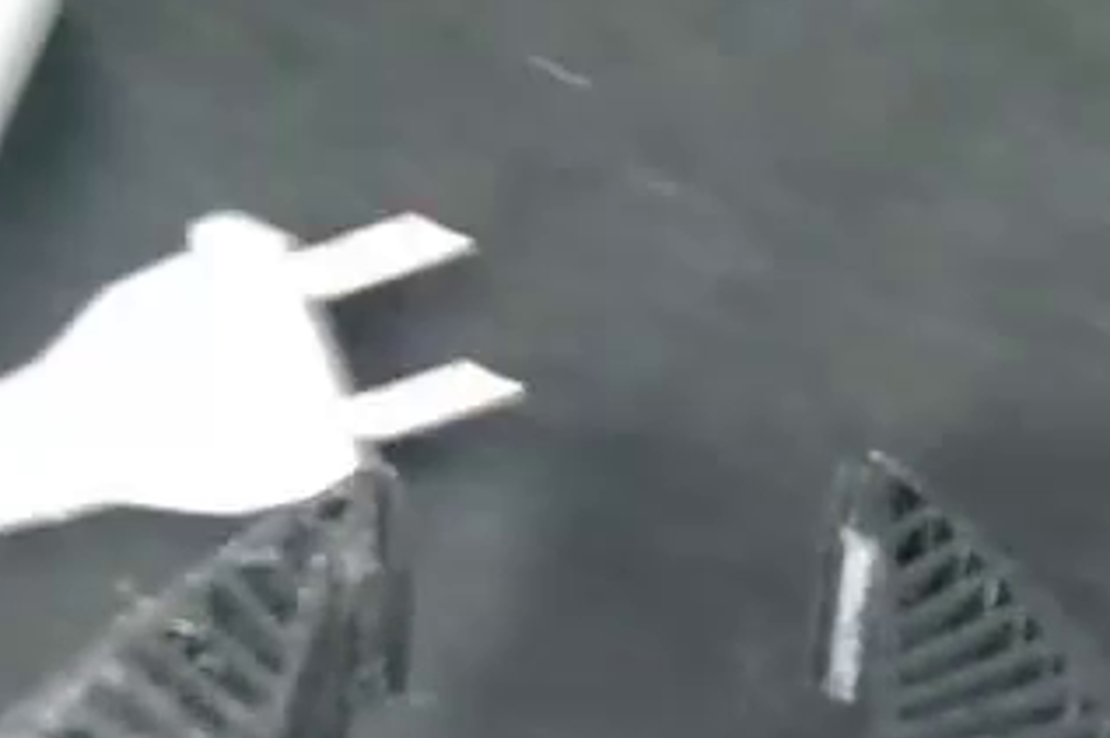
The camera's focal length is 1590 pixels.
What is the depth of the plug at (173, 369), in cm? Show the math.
Actual span ~ 2.2 cm
Endpoints: (140, 272), (223, 514)
Span in the image = sqrt((223 - 140)**2 + (514 - 272)**2) = 256 px
Depth = focal length * actual span / span in the image = 1590 * 2.2 / 256 = 13.7 cm
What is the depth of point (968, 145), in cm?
14.0
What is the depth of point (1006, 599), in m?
0.11
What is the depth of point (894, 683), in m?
0.11
